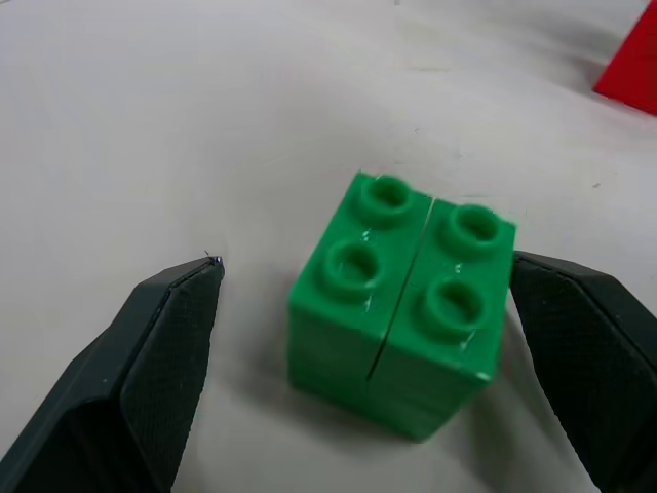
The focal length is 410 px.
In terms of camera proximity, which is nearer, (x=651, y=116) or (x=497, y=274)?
(x=497, y=274)

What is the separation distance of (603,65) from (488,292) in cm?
18.0

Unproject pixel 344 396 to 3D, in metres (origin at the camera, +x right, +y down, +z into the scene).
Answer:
(0.003, 0.029, 0.080)

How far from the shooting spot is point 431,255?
73 millimetres

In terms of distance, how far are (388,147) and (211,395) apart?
95 mm

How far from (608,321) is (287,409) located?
6.2 centimetres

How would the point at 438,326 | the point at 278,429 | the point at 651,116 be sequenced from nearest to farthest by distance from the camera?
the point at 438,326
the point at 278,429
the point at 651,116

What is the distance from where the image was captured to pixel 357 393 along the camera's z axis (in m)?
0.07

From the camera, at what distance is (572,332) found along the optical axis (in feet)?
0.24

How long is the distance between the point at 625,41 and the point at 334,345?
0.584 feet

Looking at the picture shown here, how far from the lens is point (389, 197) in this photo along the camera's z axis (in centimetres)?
8.2

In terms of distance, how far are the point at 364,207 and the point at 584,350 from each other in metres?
0.05

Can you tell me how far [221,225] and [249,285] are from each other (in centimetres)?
2.1

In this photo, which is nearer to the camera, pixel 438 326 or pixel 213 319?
pixel 438 326

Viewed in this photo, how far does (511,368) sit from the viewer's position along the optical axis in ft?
0.30

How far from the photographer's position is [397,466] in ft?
0.27

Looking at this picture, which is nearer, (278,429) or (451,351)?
(451,351)

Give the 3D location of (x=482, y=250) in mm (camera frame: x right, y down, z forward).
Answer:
(27, 0, 71)

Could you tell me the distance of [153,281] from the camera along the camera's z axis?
0.07 metres

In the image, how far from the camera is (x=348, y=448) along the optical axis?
0.08 metres

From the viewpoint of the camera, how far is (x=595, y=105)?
0.17m

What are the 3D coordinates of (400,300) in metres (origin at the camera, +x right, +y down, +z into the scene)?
(0.012, 0.009, 0.067)

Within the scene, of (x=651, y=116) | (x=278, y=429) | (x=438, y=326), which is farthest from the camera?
(x=651, y=116)
